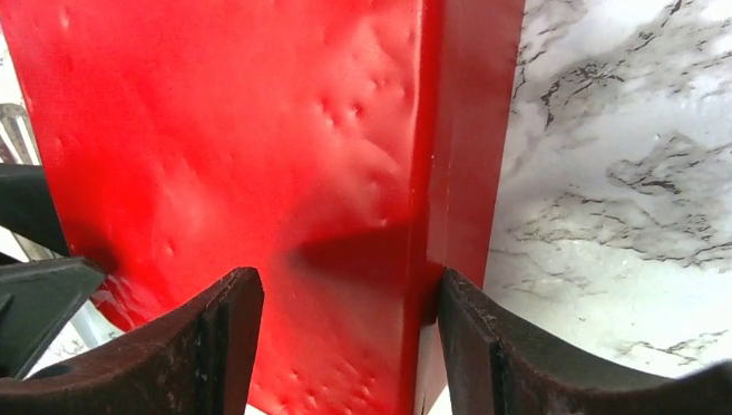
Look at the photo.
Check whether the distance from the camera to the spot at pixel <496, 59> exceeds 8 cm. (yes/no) Yes.
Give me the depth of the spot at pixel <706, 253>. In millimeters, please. 149 mm.
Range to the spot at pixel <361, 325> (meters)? 0.142 m.
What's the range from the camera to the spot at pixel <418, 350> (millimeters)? 139 mm.
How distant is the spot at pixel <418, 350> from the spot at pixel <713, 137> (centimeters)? 10.4 cm.
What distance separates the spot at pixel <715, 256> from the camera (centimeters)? 14.8 cm.
